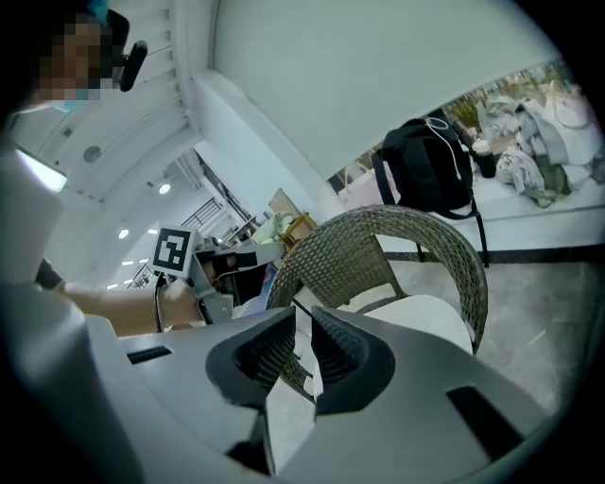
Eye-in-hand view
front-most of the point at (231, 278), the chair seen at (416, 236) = the point at (231, 278)
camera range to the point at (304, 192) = 112.2 cm
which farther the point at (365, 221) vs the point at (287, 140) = the point at (287, 140)
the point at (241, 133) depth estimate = 107.6 cm
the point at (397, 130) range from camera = 37.5 cm
